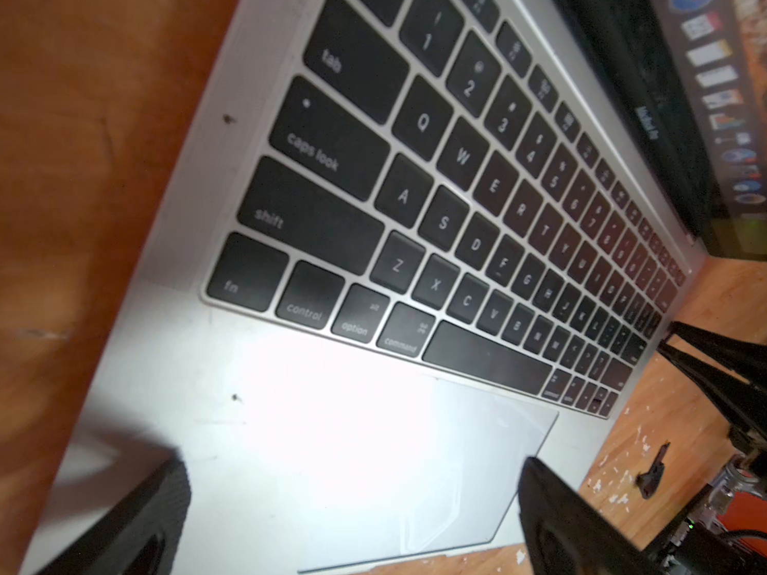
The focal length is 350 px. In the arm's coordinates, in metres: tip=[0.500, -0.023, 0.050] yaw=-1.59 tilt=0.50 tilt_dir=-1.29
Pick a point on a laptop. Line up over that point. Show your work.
Laptop: pixel (470, 171)
Going straight down, the gripper lands at: (313, 419)
Offset right in the picture ≈ 0.056 m
Offset up in the picture ≈ 0.073 m
Picture right, in the arm's axes = (cos(yaw), sin(yaw)) = (cos(-1.59), sin(-1.59)) = (-0.019, -1.000)
Picture up, in the arm's axes = (-sin(yaw), cos(yaw)) = (1.000, -0.019)
Move = offset right * picture right + offset up * picture up = 0.056 * (-0.019, -1.000) + 0.073 * (1.000, -0.019) = (0.072, -0.057) m
New position = tip + move = (0.500, -0.023) + (0.072, -0.057) = (0.572, -0.080) m
Length of the move = sqrt(0.072^2 + (-0.057)^2) = 0.092 m
Lined up before moving (within 0.02 m)? 0.092 >= 0.02, so no
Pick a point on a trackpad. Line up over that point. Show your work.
Trackpad: pixel (419, 490)
Going straight down, the gripper lands at: (313, 419)
Offset right in the picture ≈ 0.050 m
Offset up in the picture ≈ -0.058 m
Picture right, in the arm's axes = (cos(yaw), sin(yaw)) = (cos(-1.59), sin(-1.59)) = (-0.019, -1.000)
Picture up, in the arm's axes = (-sin(yaw), cos(yaw)) = (1.000, -0.019)
Move = offset right * picture right + offset up * picture up = 0.050 * (-0.019, -1.000) + (-0.058) * (1.000, -0.019) = (-0.059, -0.049) m
New position = tip + move = (0.500, -0.023) + (-0.059, -0.049) = (0.441, -0.072) m
Length of the move = sqrt((-0.059)^2 + (-0.049)^2) = 0.077 m
Lined up before moving (within 0.02 m)? 0.077 >= 0.02, so no
